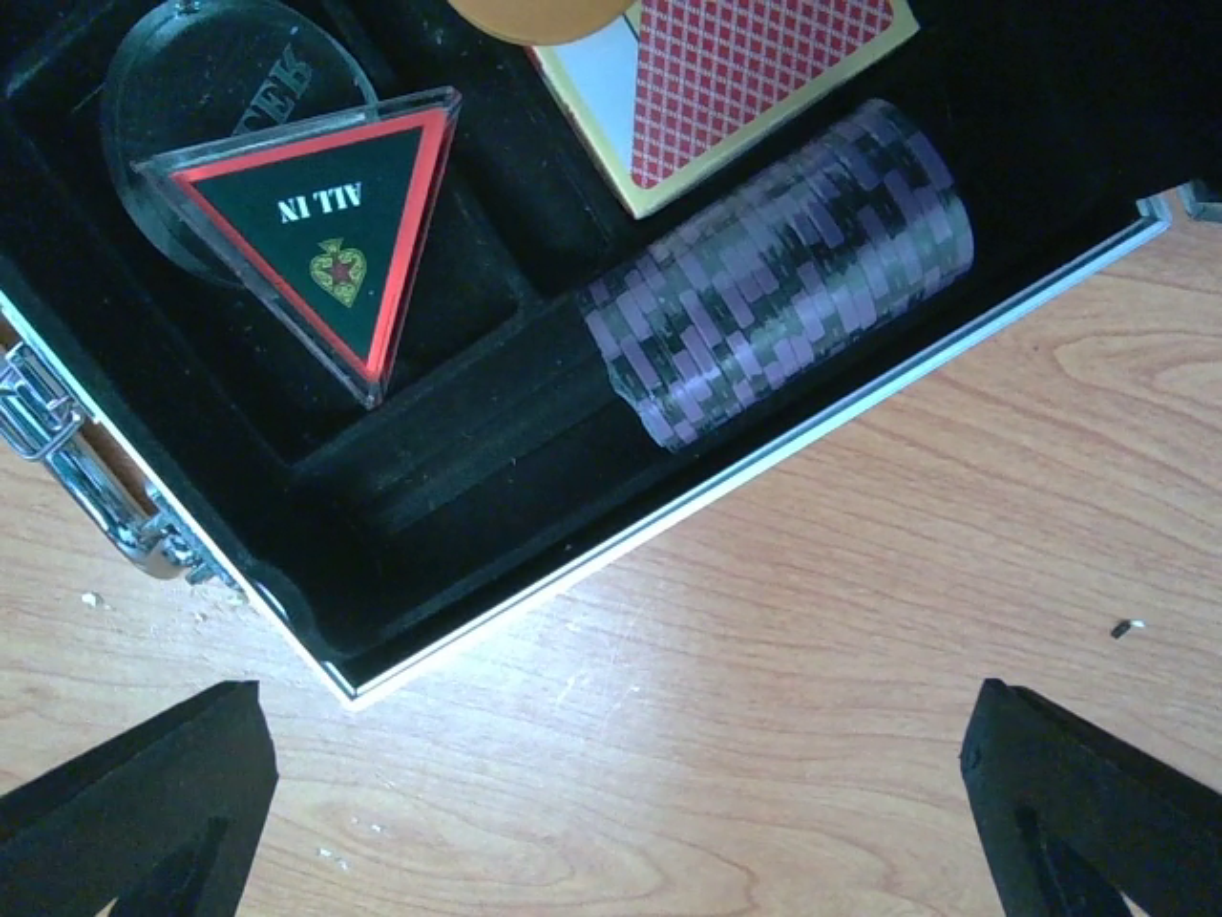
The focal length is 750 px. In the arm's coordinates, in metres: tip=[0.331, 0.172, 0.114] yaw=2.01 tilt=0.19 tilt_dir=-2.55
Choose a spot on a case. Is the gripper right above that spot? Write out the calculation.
Case: at (384, 530)
Where the gripper would land: (631, 530)
Gap right in the picture ≈ -0.065 m
Gap up in the picture ≈ -0.011 m
Picture right, in the arm's axes = (cos(yaw), sin(yaw)) = (cos(2.01), sin(2.01)) = (-0.425, 0.905)
Picture up, in the arm's axes = (-sin(yaw), cos(yaw)) = (-0.905, -0.425)
Move = gap right × picture right + gap up × picture up = -0.065 × (-0.425, 0.905) + (-0.011) × (-0.905, -0.425) = (0.038, -0.054) m
Target = tip + move = (0.331, 0.172) + (0.038, -0.054) = (0.369, 0.118) m
Length of the move = √(0.038² + (-0.054)²) = 0.066 m
Lined up (within 0.02 m)? 0.066 ≥ 0.02, so no
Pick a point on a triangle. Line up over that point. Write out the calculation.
Triangle: at (316, 214)
Where the gripper would land: (631, 530)
Gap right in the picture ≈ -0.069 m
Gap up in the picture ≈ 0.067 m
Picture right, in the arm's axes = (cos(yaw), sin(yaw)) = (cos(2.01), sin(2.01)) = (-0.425, 0.905)
Picture up, in the arm's axes = (-sin(yaw), cos(yaw)) = (-0.905, -0.425)
Move = gap right × picture right + gap up × picture up = -0.069 × (-0.425, 0.905) + 0.067 × (-0.905, -0.425) = (-0.031, -0.091) m
Target = tip + move = (0.331, 0.172) + (-0.031, -0.091) = (0.300, 0.081) m
Length of the move = √((-0.031)² + (-0.091)²) = 0.096 m
Lined up already (within 0.02 m)? 0.096 ≥ 0.02, so no
